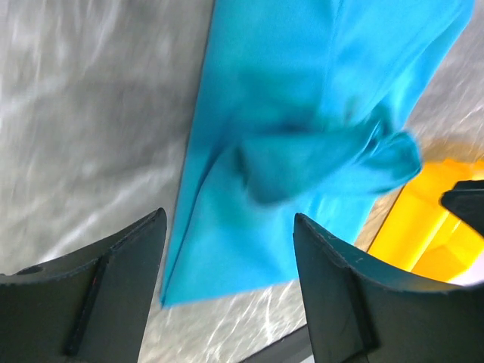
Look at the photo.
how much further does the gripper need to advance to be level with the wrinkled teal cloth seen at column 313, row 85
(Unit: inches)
around 3.5 inches
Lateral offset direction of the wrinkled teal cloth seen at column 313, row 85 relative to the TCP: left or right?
right
